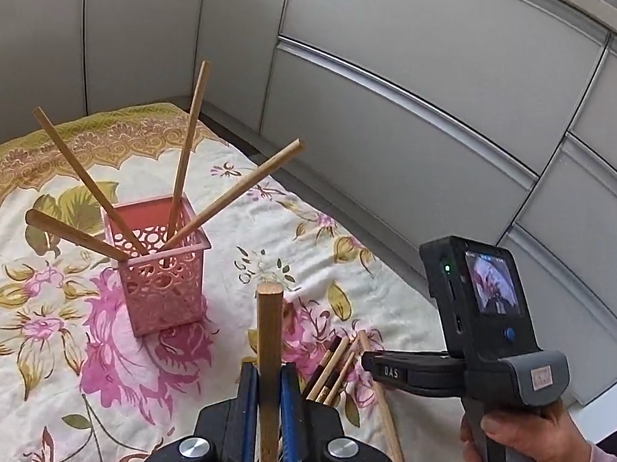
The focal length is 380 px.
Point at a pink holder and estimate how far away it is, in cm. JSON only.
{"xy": [164, 283], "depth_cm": 30.1}
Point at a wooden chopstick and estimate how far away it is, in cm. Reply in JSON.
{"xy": [48, 126], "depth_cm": 24.6}
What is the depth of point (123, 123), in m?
0.57
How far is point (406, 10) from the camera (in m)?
0.59
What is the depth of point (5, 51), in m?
0.68
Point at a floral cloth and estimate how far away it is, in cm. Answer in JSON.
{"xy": [3, 367], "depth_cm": 28.0}
